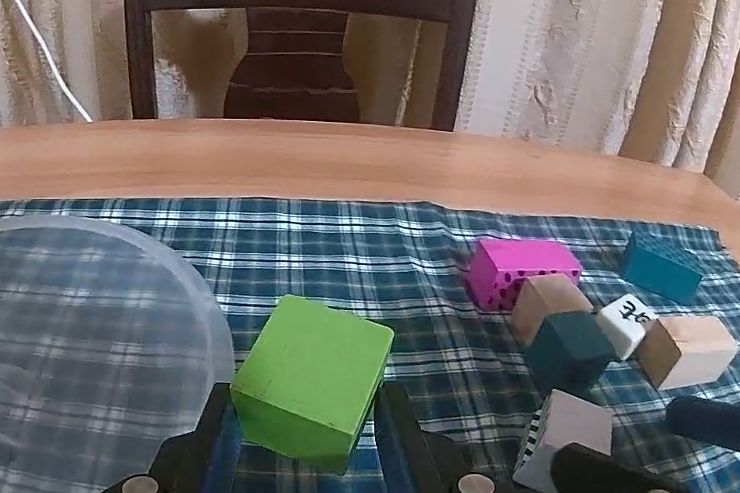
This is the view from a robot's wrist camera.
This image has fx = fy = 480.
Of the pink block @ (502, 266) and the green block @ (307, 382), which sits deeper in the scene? The pink block
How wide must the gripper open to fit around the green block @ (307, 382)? 3.0 cm
